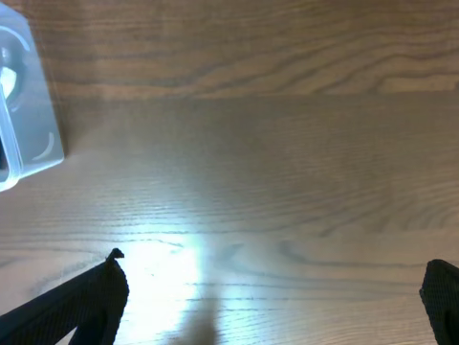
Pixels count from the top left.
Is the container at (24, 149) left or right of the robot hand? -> Left
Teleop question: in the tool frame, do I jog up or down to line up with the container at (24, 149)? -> Down
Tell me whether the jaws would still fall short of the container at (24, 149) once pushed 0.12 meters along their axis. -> Yes
